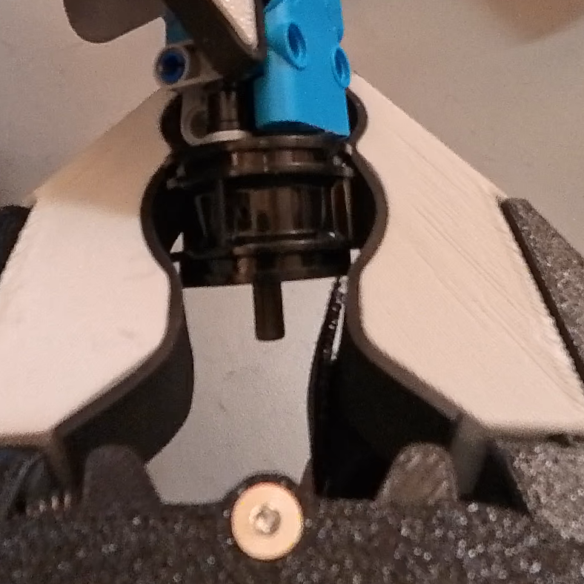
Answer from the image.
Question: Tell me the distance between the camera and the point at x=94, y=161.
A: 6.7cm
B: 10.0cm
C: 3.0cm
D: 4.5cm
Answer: B

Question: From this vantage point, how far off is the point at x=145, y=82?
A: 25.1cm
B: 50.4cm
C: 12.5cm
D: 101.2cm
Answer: A

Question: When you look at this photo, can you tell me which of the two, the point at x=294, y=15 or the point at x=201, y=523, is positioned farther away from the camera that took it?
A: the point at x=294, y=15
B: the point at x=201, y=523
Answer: A

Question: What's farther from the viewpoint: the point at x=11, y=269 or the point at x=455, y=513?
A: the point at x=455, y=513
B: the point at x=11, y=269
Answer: B

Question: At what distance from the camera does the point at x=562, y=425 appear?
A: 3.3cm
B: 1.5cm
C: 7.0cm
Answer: C

